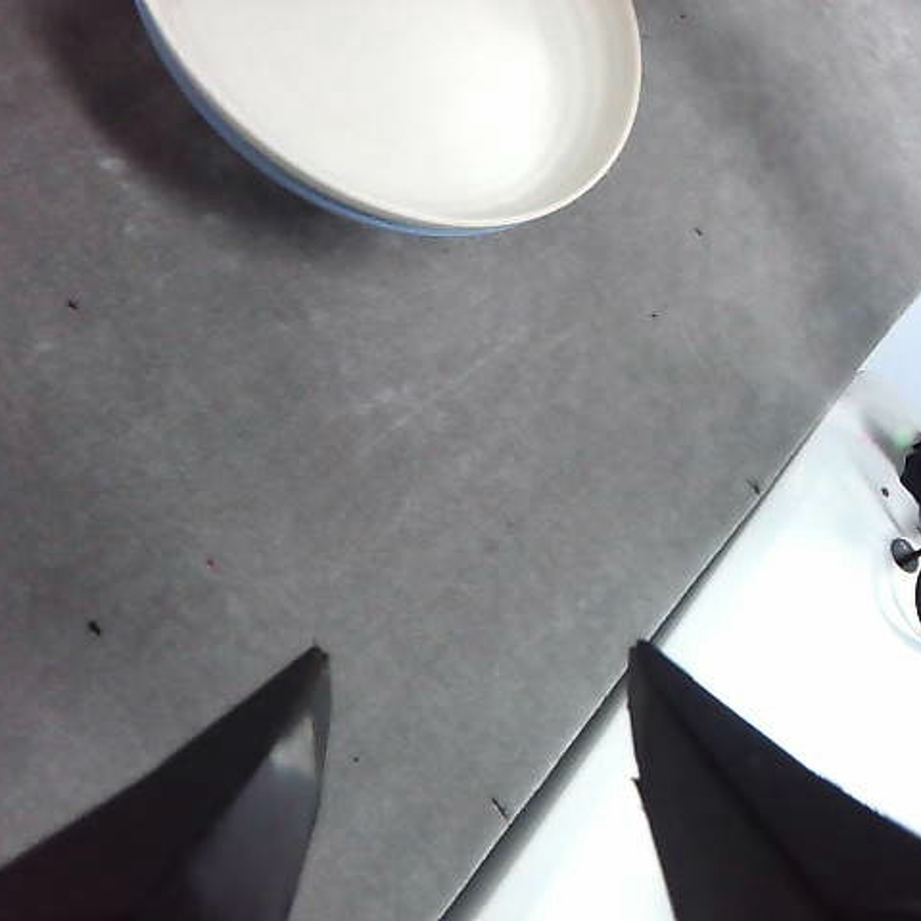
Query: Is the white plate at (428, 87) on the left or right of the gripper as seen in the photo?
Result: Left
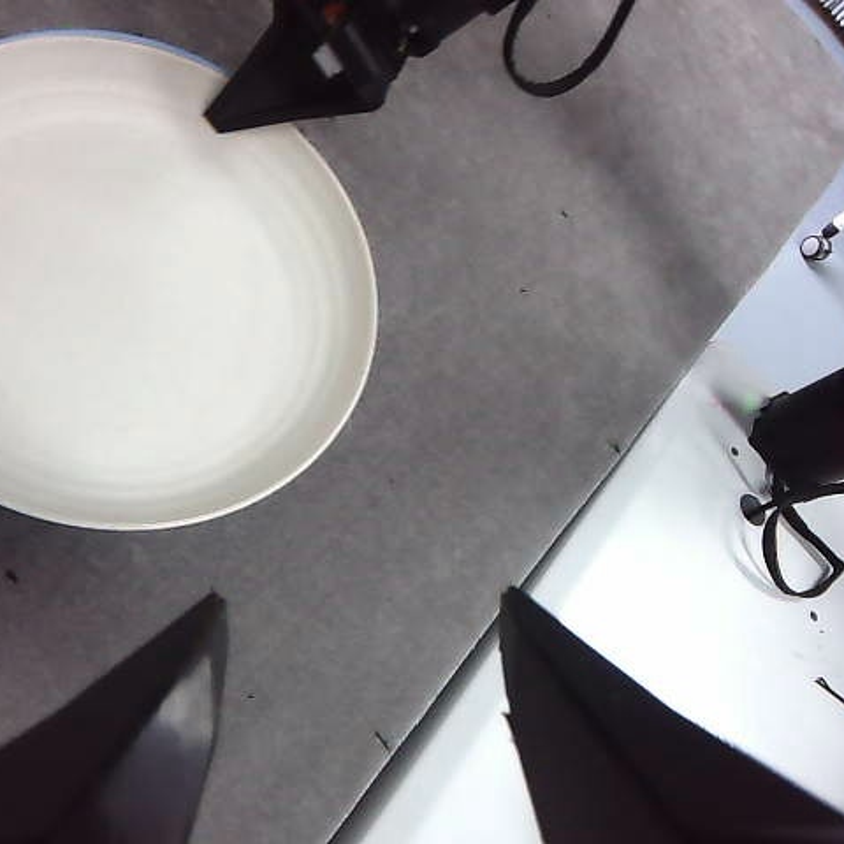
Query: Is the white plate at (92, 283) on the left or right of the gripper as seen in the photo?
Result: Left
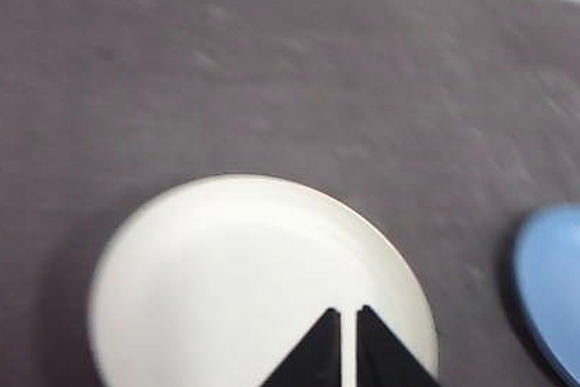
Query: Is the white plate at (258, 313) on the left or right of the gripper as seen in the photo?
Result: Left
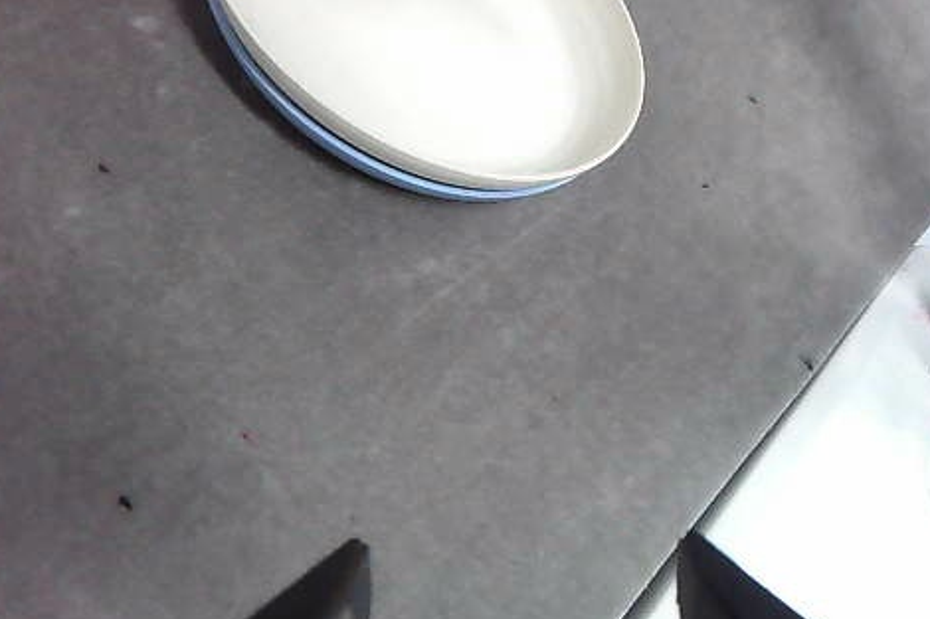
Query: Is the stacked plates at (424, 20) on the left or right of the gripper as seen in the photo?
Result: Left
